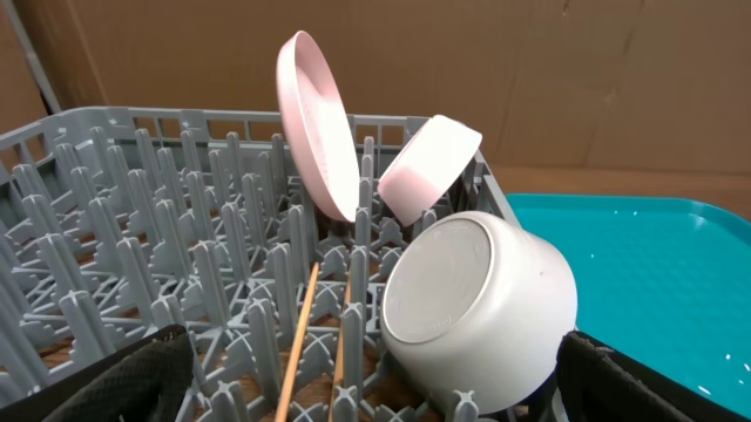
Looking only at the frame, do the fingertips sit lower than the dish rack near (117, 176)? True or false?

true

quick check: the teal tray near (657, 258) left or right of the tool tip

right

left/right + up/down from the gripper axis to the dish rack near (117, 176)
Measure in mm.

left 292 millimetres, down 80 millimetres

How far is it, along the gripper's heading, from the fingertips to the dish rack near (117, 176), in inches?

13.0 inches

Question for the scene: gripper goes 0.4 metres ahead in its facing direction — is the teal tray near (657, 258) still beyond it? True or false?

false

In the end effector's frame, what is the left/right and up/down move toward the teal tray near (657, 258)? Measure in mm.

right 287 millimetres, down 140 millimetres

